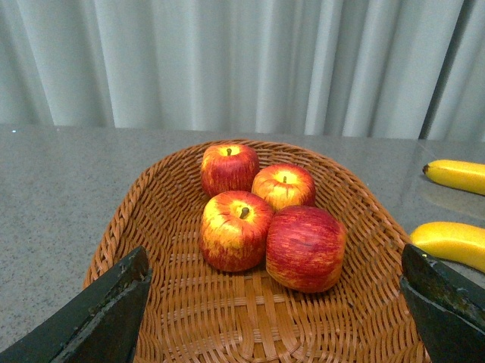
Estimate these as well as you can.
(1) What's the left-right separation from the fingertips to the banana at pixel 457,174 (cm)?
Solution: Right: 30 cm
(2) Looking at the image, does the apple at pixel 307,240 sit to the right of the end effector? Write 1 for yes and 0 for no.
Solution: 1
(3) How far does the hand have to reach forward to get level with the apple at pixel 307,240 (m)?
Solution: 0.10 m
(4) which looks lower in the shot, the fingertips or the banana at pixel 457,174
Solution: The fingertips
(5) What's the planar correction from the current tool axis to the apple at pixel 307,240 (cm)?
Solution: Right: 4 cm, then down: 8 cm
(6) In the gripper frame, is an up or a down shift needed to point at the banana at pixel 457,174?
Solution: Down
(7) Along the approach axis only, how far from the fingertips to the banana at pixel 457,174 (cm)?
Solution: 30 cm
